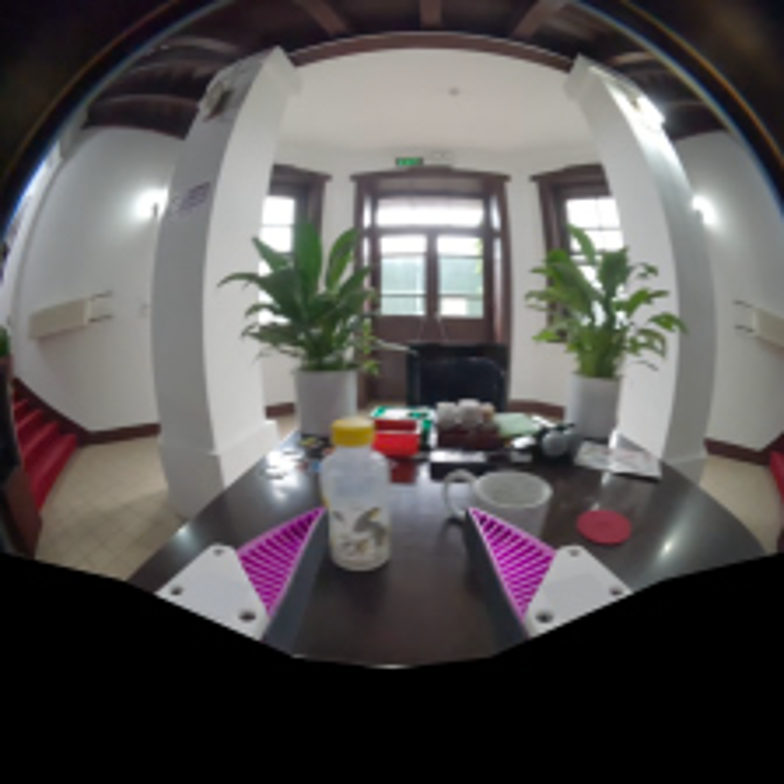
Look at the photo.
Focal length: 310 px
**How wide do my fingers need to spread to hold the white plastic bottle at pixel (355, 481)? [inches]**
roughly 2.4 in

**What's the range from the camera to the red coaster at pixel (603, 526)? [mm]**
roughly 318 mm

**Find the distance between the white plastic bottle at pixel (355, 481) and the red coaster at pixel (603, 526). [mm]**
roughly 350 mm

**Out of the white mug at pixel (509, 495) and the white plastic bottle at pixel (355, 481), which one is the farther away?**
the white mug

